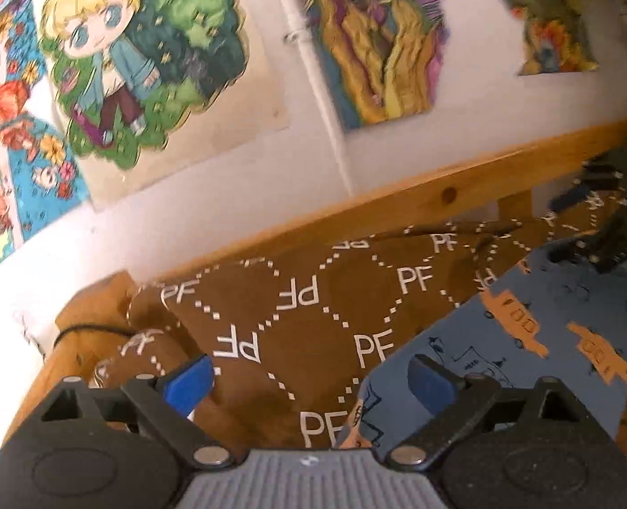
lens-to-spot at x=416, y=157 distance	389 millimetres.
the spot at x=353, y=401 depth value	198 millimetres.
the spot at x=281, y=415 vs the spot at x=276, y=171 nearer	The spot at x=281, y=415.
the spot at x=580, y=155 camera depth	347 millimetres.
